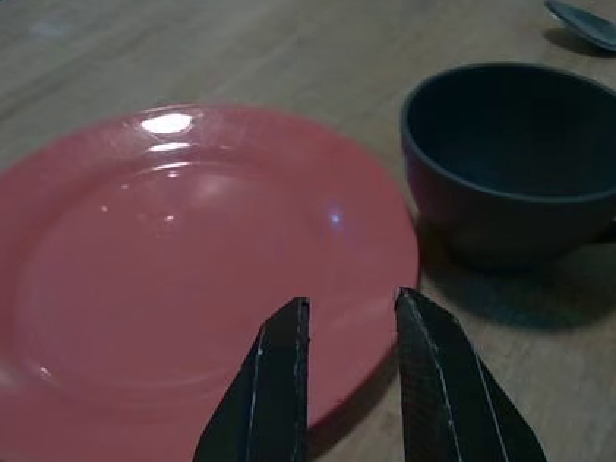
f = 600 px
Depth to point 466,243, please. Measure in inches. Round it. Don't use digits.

Ten inches

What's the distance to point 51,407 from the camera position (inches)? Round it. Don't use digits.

Eight inches

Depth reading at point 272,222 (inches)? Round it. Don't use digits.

Eleven inches

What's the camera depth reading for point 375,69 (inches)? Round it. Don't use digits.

Sixteen inches

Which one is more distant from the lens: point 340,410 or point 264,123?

Point 264,123

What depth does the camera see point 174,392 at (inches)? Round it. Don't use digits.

Nine inches

